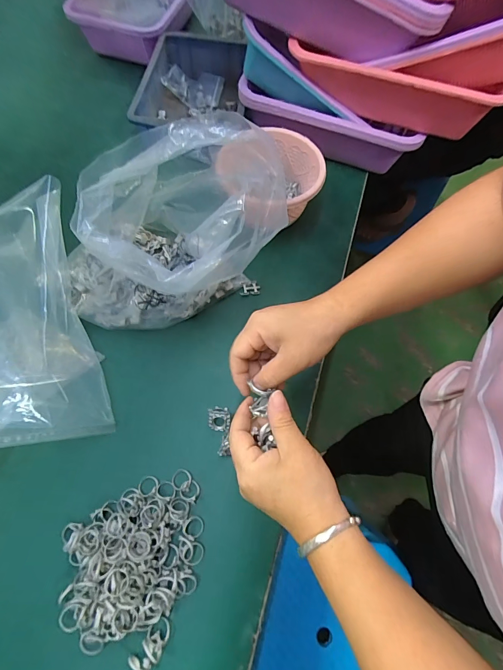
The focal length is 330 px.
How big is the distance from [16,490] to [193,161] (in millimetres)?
435

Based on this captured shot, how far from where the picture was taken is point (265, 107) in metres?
0.526

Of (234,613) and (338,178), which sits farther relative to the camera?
(338,178)

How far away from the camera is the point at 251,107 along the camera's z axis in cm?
53.7

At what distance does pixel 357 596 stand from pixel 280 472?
86 millimetres

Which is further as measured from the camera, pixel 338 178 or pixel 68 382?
pixel 338 178

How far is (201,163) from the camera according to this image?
0.418 m

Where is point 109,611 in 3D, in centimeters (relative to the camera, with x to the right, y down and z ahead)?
(-13.4, 26.1, 31.5)

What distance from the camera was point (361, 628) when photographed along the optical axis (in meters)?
0.206

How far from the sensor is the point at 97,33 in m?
0.651

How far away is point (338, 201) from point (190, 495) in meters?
0.482

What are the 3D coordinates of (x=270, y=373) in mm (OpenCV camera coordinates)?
(16, 34, 292)

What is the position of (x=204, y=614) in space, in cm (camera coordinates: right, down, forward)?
(-4.7, 27.9, 33.3)

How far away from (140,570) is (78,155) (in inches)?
26.05

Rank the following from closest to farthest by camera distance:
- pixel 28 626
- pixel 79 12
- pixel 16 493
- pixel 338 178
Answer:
pixel 28 626 → pixel 16 493 → pixel 338 178 → pixel 79 12

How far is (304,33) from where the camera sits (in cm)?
43.5

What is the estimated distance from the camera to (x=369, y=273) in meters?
0.293

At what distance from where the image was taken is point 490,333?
10.69 inches

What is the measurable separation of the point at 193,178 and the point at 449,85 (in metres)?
0.335

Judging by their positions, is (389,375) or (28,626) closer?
(28,626)

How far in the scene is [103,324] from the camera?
1.501 feet

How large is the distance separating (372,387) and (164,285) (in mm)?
931

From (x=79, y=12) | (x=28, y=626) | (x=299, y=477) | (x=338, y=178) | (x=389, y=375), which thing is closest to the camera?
(x=299, y=477)
